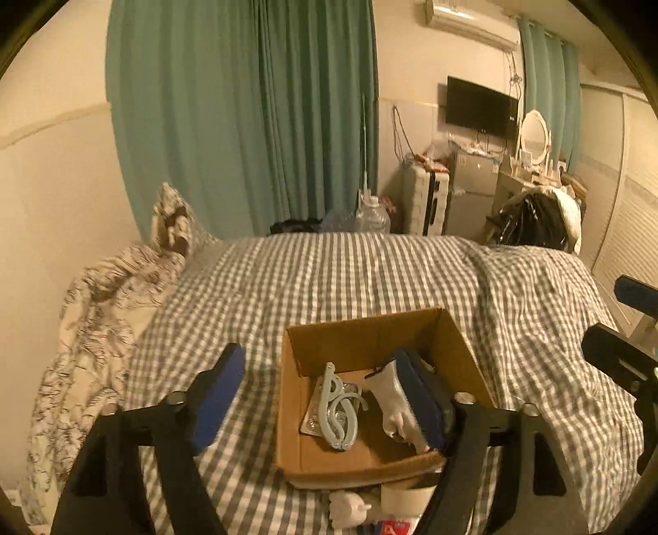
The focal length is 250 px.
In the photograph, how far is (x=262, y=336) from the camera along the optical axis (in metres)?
0.430

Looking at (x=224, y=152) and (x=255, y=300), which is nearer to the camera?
(x=255, y=300)

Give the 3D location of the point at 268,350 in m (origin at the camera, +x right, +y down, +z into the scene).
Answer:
(-0.085, 0.116, 0.409)

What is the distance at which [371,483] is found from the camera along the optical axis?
202 millimetres

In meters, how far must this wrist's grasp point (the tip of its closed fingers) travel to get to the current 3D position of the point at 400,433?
0.209

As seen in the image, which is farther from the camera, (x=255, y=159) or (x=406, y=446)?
(x=255, y=159)

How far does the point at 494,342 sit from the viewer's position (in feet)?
1.104

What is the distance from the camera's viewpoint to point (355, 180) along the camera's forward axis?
2129mm

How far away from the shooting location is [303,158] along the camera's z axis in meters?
2.046

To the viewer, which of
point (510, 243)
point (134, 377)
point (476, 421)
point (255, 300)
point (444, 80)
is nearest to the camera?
point (476, 421)

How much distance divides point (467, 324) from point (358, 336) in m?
0.233

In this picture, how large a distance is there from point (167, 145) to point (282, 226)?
1.539 meters

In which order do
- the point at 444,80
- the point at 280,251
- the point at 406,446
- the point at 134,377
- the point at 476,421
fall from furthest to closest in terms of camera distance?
the point at 444,80, the point at 280,251, the point at 134,377, the point at 406,446, the point at 476,421

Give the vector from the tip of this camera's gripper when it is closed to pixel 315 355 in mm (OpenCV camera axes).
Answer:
(-5, 69, 217)

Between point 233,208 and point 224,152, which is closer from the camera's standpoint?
point 224,152

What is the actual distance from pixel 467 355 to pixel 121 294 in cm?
61.2

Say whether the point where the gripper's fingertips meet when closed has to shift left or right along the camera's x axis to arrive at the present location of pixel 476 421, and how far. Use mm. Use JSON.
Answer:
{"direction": "right", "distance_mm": 51}

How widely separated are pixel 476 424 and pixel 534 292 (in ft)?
1.694

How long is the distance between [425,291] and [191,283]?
48.1 centimetres

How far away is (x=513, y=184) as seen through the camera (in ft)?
4.897

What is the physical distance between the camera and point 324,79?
160.5 centimetres

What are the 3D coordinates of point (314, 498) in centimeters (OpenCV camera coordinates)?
(-0.6, 25.5, 21.5)

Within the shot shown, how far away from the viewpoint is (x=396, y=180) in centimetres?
202.8

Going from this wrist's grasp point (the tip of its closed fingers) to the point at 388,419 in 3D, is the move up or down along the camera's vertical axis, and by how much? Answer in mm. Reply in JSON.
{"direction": "down", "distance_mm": 131}

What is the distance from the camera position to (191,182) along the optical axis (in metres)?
0.976

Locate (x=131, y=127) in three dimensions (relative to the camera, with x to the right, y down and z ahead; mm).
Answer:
(-613, -503, 533)

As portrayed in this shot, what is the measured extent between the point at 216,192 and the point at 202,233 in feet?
2.065
